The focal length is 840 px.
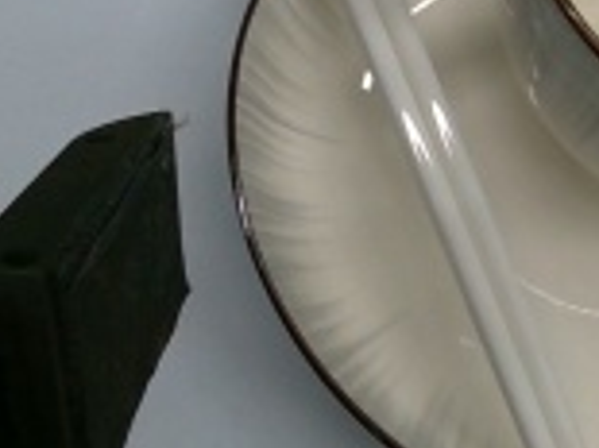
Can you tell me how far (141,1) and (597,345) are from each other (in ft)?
0.48

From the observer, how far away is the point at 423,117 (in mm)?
186

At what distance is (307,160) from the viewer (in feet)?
0.65

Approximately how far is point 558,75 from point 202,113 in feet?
0.31

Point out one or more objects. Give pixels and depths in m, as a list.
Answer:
- plate (338, 287): 0.187 m
- chopsticks (419, 121): 0.186 m

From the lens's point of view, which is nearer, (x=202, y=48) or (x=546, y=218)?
(x=546, y=218)

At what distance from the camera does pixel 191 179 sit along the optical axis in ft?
0.69

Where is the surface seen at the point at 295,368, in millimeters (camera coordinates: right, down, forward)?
(0, 33, 193)

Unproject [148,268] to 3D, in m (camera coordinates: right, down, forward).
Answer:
(-0.016, 0.005, 0.093)

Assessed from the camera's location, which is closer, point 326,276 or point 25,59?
point 326,276

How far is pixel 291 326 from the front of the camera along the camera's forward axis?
0.17m

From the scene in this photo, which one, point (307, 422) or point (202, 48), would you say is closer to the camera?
point (307, 422)

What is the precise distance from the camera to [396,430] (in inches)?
6.45

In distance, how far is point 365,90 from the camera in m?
0.21

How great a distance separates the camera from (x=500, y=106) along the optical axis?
8.28 inches

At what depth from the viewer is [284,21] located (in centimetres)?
19.6

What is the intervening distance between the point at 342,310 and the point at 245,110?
0.05 metres

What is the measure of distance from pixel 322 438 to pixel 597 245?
0.263 feet
